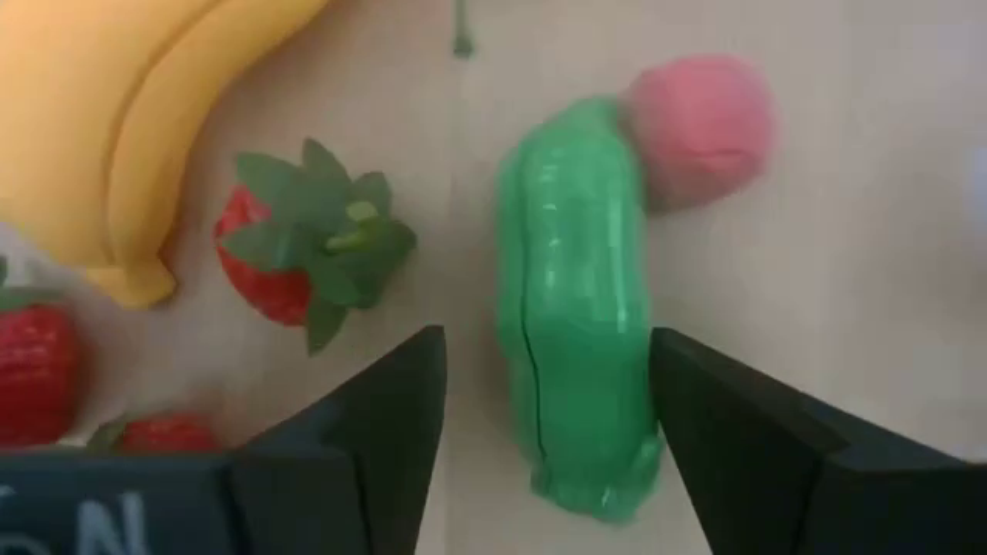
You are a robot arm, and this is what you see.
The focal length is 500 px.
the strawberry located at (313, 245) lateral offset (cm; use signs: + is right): -4.3
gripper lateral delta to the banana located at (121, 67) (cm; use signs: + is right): -7.6
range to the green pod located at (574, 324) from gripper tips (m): 0.017
